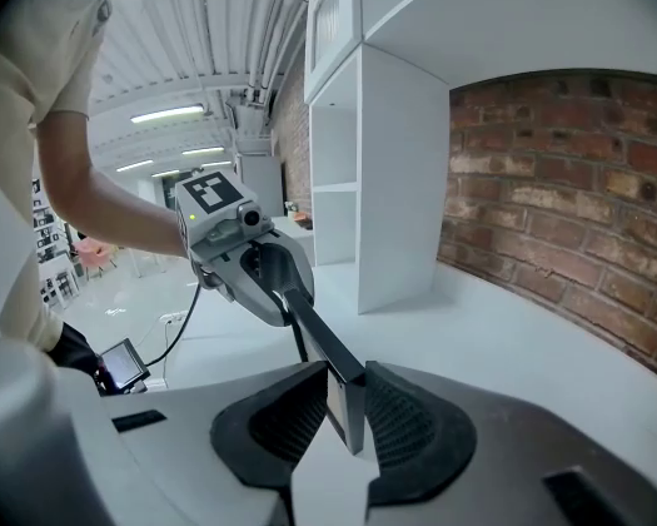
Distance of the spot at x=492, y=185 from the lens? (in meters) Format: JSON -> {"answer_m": 0.325}
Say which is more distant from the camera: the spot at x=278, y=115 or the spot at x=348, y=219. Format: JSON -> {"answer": "spot at x=278, y=115"}
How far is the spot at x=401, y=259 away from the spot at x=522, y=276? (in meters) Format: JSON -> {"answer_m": 0.284}
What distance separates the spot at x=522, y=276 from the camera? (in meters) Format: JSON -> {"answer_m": 0.290}
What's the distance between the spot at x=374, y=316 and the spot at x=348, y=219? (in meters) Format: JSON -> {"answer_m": 0.334}
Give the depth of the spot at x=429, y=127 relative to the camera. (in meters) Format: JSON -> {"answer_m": 0.298}
